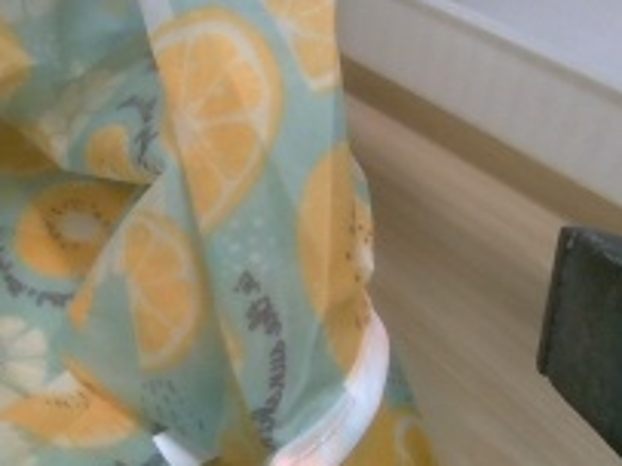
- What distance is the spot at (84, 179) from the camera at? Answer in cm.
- It's 23 cm away.
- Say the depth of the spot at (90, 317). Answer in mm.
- Around 162 mm.
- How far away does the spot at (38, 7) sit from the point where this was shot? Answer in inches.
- Looks like 8 in.
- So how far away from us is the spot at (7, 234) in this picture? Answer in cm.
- About 22 cm from the camera.
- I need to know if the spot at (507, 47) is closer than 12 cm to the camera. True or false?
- False
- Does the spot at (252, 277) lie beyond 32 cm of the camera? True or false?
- False
